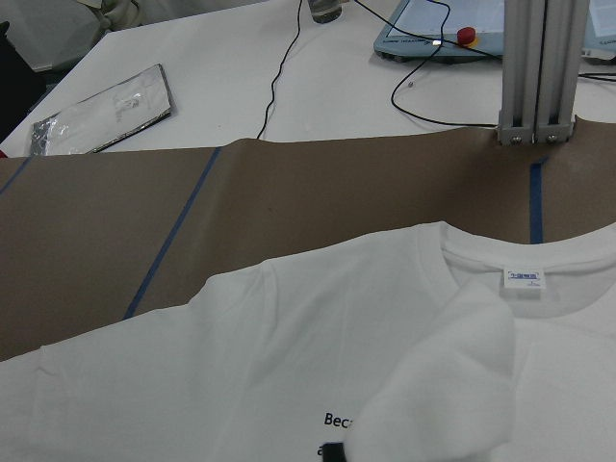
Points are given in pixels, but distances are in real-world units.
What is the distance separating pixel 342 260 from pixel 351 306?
0.054 meters

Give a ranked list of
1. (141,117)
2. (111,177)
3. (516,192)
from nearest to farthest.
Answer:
(516,192), (111,177), (141,117)

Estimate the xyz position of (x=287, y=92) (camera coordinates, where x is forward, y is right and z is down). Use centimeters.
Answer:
(86.4, -4.2, -26.5)

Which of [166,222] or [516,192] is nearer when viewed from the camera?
[516,192]

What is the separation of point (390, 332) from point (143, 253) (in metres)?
0.318

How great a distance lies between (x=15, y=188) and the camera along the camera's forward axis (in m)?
0.733

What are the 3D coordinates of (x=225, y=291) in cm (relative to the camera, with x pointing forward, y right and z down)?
(45.2, -8.5, 6.3)

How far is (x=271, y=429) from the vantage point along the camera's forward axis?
1.164ft

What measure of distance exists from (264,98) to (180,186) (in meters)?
0.350

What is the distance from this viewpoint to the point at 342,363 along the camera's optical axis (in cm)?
37.3

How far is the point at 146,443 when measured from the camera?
0.380 metres

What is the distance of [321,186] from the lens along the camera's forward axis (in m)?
0.518

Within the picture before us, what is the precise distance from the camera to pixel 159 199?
0.595 meters

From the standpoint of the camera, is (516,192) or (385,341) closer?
(385,341)

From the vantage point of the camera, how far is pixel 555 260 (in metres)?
0.374

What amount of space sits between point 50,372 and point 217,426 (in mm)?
214

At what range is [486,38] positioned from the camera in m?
0.730

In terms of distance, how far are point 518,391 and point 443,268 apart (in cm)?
11.8

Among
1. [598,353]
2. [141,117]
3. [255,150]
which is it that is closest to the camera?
[598,353]

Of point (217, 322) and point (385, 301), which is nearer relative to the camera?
point (385, 301)

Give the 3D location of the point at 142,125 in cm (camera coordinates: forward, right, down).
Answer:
(94.0, -35.1, -22.0)

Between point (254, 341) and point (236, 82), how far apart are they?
27.24 inches

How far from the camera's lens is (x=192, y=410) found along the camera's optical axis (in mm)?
386
